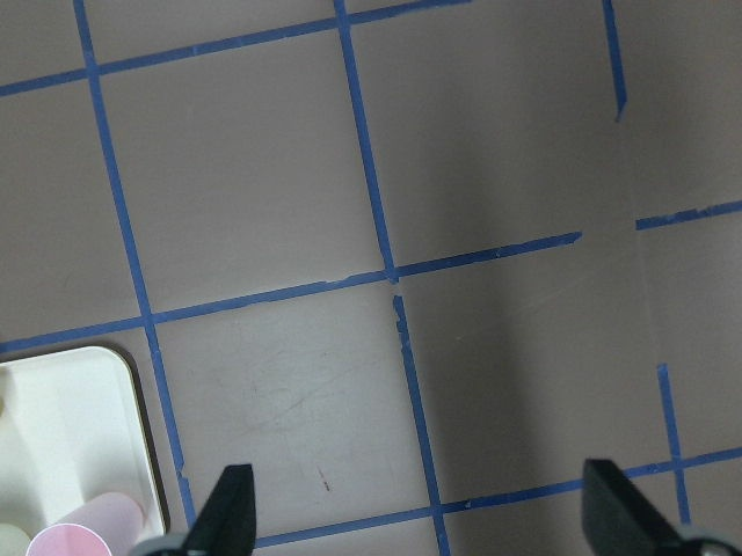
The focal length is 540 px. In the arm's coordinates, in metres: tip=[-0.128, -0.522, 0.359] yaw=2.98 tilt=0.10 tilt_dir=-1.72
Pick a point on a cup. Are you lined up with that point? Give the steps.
Cup: at (104, 527)
Where the gripper would land: (391, 335)
Gap right in the picture ≈ -0.253 m
Gap up in the picture ≈ -0.155 m
Picture right, in the arm's axes = (cos(yaw), sin(yaw)) = (cos(2.98), sin(2.98)) = (-0.987, 0.161)
Picture up, in the arm's axes = (-sin(yaw), cos(yaw)) = (-0.161, -0.987)
Move = gap right × picture right + gap up × picture up = -0.253 × (-0.987, 0.161) + (-0.155) × (-0.161, -0.987) = (0.275, 0.112) m
Target = tip + move = (-0.128, -0.522) + (0.275, 0.112) = (0.147, -0.410) m
Length of the move = √(0.275² + 0.112²) = 0.297 m
Lined up (within 0.02 m)? 0.297 ≥ 0.02, so no
